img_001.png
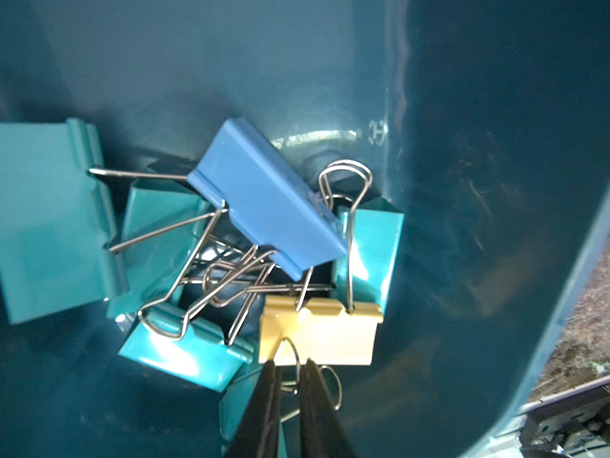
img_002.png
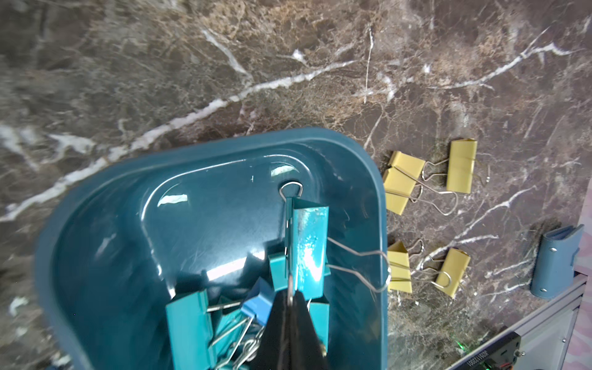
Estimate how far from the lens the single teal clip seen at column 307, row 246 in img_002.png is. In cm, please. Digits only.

10.8

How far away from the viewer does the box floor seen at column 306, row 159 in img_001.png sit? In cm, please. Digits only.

10.2

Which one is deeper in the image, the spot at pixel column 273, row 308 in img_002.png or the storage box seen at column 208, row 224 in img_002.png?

storage box seen at column 208, row 224 in img_002.png

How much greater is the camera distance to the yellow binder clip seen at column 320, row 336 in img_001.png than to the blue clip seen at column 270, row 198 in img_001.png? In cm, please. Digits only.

3.2

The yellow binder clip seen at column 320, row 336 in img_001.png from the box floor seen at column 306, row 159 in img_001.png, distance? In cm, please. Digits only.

6.9

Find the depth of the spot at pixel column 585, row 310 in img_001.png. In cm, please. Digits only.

20.7

